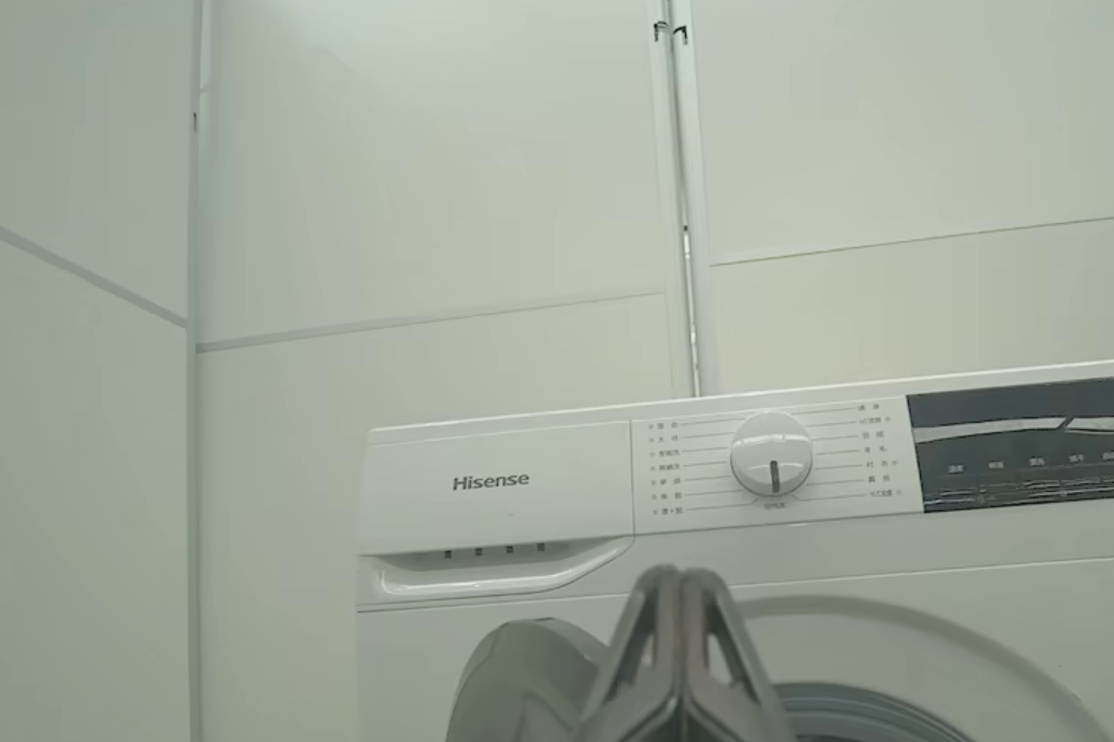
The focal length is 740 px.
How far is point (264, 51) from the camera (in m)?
1.039
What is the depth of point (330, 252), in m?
1.024
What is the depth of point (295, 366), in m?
1.027
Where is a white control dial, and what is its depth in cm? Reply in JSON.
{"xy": [771, 456], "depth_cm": 38.0}
